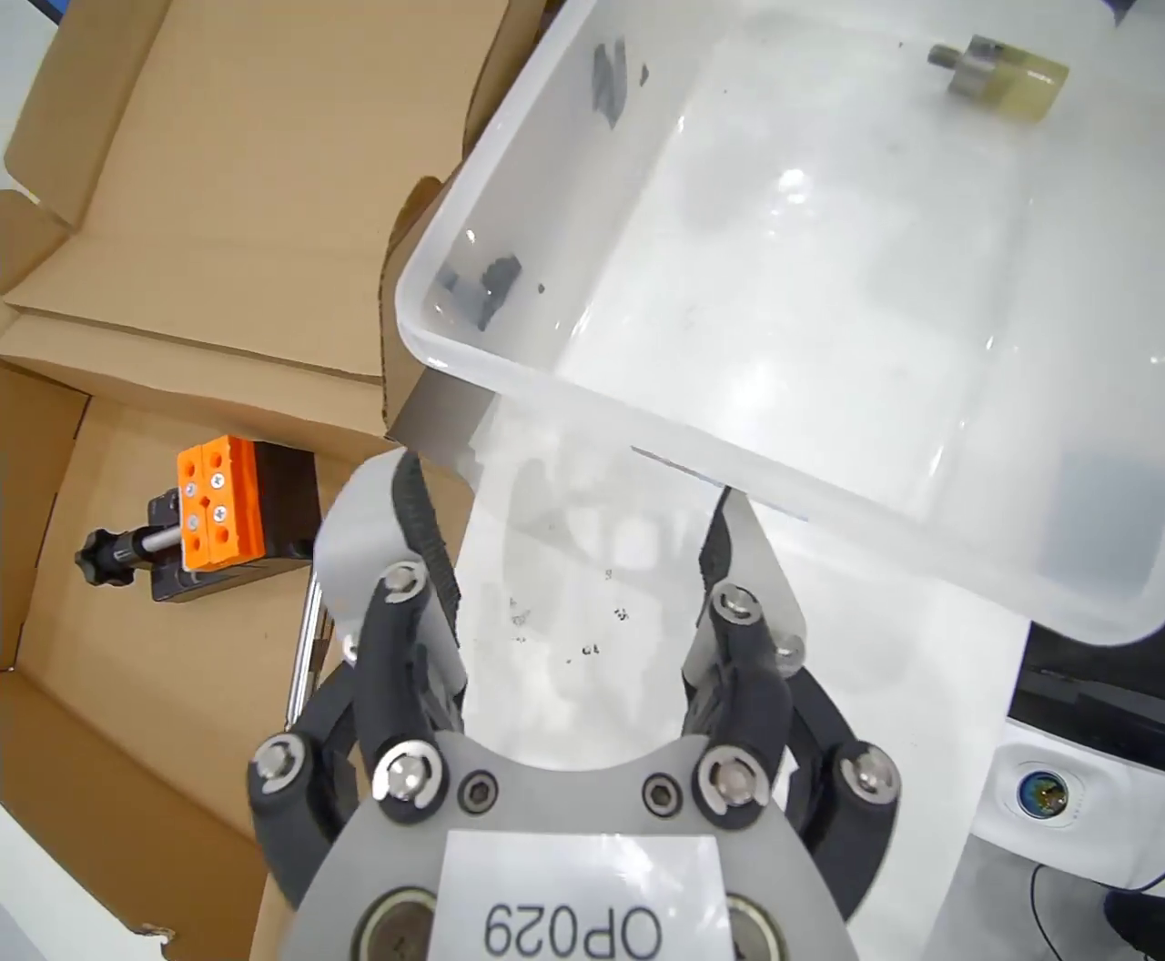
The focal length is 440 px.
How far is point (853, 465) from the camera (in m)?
0.18
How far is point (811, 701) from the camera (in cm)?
7.6
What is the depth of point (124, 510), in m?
0.26
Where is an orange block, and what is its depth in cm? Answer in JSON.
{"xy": [216, 475], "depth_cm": 19.0}
